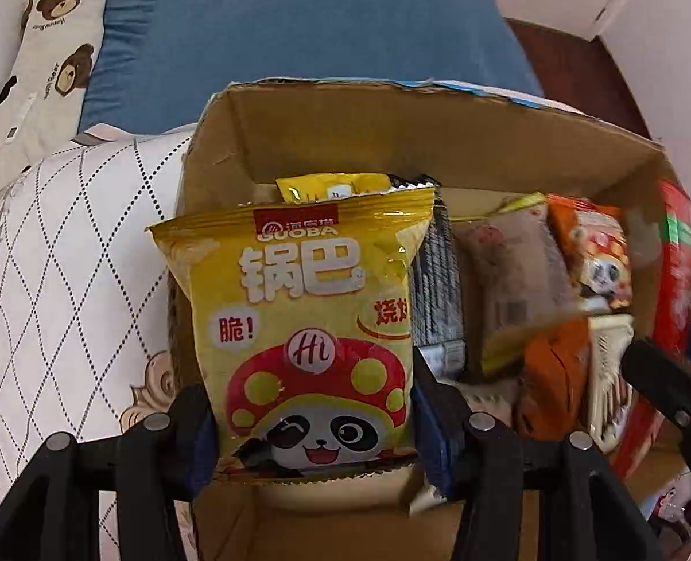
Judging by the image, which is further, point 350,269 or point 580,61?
point 580,61

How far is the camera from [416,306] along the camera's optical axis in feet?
0.673

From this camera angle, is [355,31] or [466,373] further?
[355,31]

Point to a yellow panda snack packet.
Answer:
[307,324]

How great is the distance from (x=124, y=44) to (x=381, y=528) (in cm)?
112.2

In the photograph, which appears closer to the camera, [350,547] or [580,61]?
[350,547]

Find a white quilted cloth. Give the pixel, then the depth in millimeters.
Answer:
(54, 273), 221 millimeters

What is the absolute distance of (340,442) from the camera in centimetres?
8.6

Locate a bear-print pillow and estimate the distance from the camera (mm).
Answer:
(43, 60), 538 mm

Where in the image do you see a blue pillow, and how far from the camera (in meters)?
(303, 13), 0.743 meters

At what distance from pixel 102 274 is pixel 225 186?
13.4 centimetres

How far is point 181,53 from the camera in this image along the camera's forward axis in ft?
2.278

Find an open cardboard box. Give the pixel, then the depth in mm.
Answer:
(371, 123), 175 mm

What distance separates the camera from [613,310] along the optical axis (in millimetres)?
235

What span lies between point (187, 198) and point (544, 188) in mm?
261

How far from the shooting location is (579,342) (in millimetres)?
207

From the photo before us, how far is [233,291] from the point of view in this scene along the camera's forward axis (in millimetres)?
83

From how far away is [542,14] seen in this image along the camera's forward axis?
4.113 feet

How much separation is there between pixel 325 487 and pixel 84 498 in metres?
0.187

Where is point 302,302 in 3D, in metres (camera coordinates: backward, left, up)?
(-0.084, 0.010, -0.005)

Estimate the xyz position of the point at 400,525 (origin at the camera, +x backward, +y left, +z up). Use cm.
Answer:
(-18.7, -3.8, -15.6)

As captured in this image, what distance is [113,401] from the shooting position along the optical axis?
21.3cm
